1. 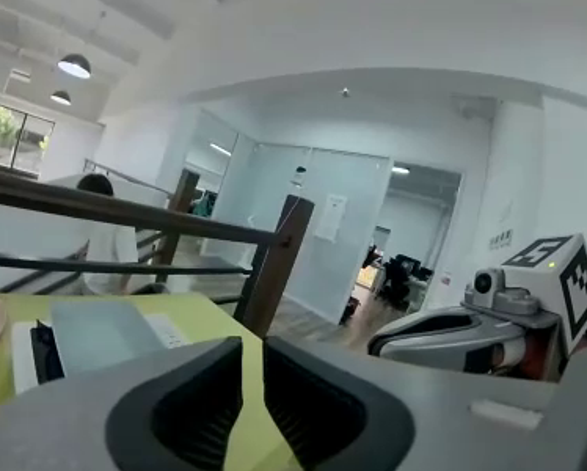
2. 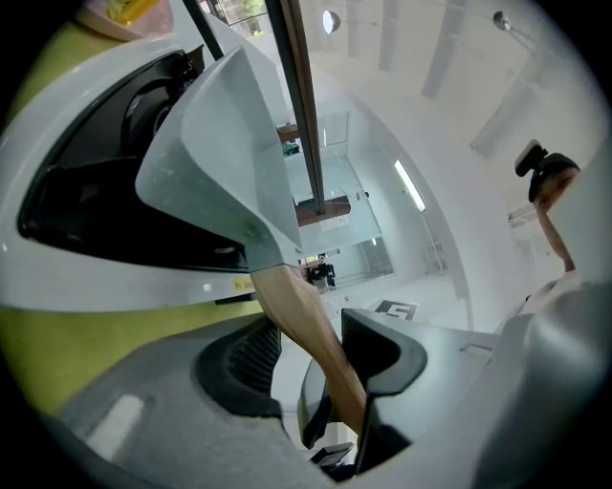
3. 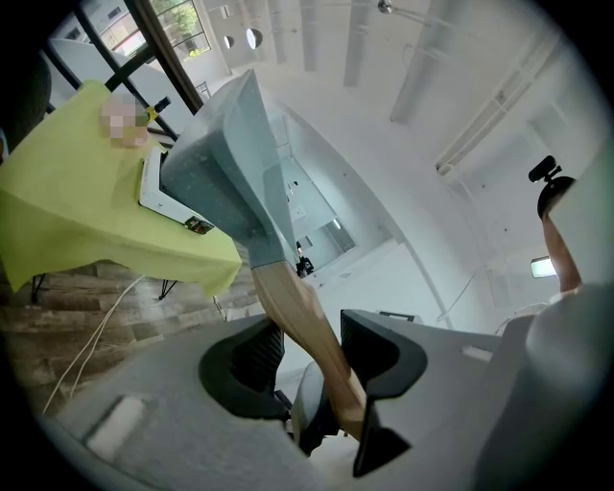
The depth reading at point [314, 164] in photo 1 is 367 cm.
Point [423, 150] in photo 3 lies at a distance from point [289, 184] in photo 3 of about 325 cm.
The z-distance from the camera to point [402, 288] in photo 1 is 587 cm.
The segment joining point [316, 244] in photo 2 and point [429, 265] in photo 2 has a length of 265 cm.
